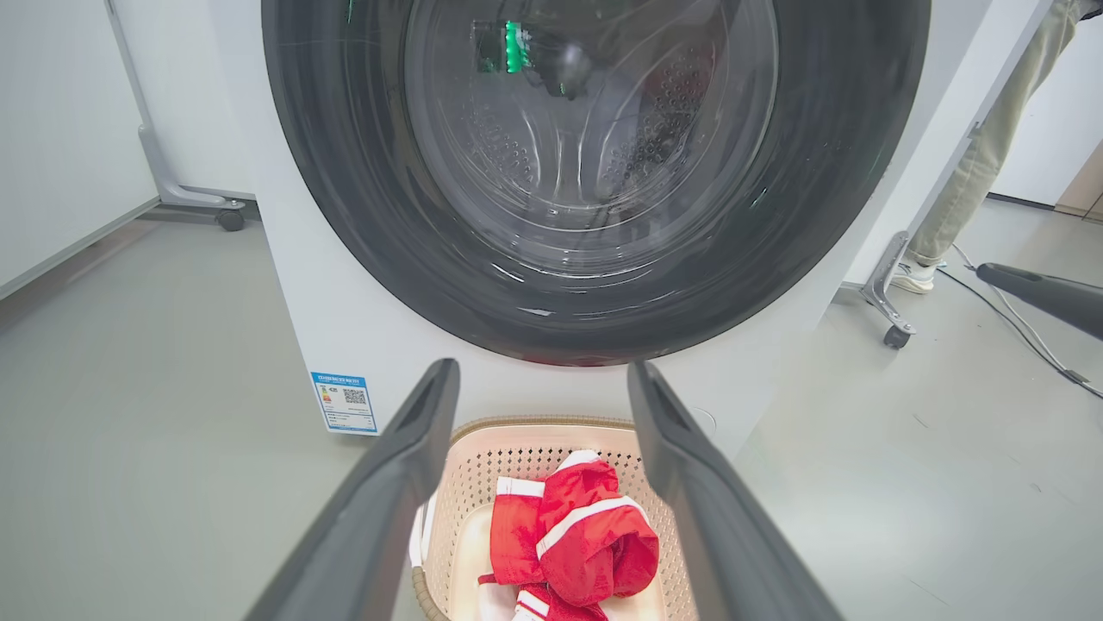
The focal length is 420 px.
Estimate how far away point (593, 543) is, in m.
0.346
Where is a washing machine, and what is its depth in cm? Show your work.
Location: (569, 175)
Edge pixels: (264, 228), (847, 228)
Size in the image = 847 − 264 = 583 px
True size ≈ 51.5 cm
Distance = focal length × true size ÷ size in the image = 420 × 51.5 ÷ 583 = 37.1 cm
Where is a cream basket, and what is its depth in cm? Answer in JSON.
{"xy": [503, 447], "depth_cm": 47.3}
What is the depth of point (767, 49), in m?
0.313
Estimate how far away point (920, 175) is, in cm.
89.6
